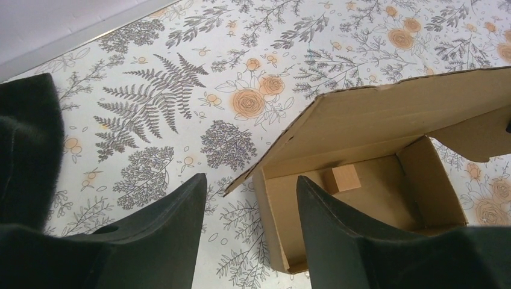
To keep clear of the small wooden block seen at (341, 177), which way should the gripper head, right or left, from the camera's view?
Left.
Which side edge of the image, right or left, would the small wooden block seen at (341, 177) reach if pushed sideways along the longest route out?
Left.
